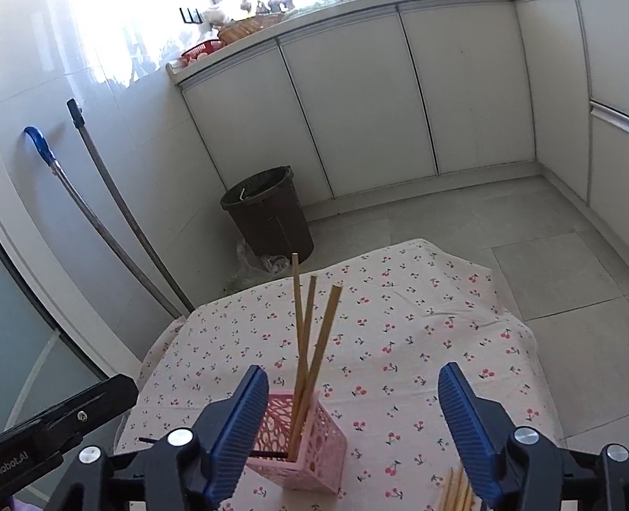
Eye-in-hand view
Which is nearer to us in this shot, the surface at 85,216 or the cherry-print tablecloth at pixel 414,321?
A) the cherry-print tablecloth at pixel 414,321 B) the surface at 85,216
A

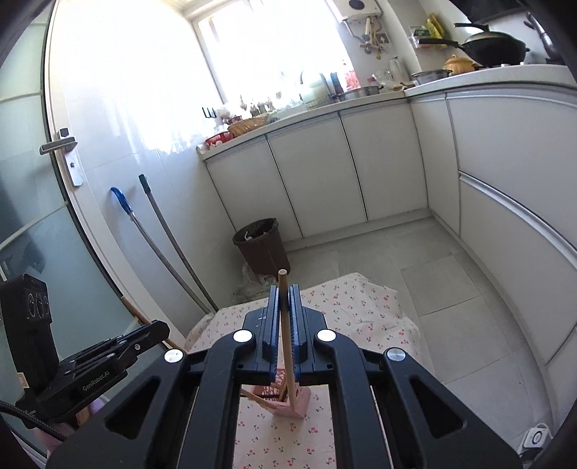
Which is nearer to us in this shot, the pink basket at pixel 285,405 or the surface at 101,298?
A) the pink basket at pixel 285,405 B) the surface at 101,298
A

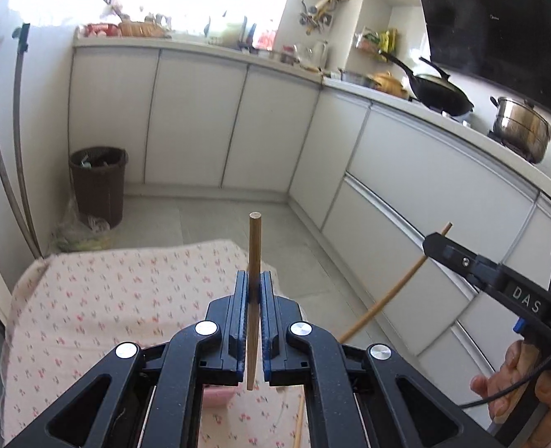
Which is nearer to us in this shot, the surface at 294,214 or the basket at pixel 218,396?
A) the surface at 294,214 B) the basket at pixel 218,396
B

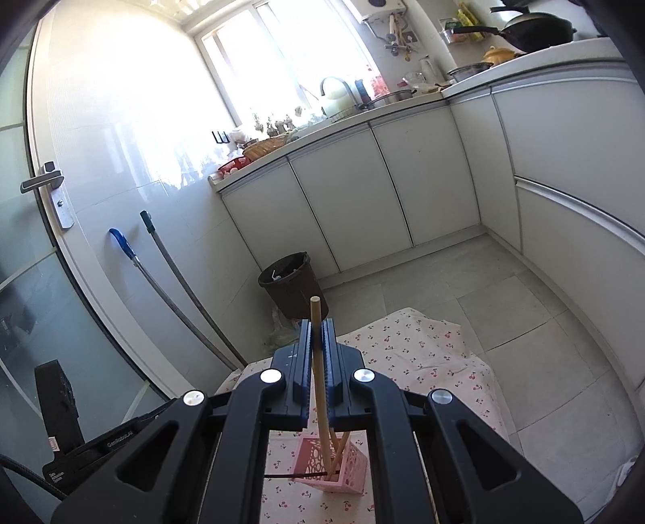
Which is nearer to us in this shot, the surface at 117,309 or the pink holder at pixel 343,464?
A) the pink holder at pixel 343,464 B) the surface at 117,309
A

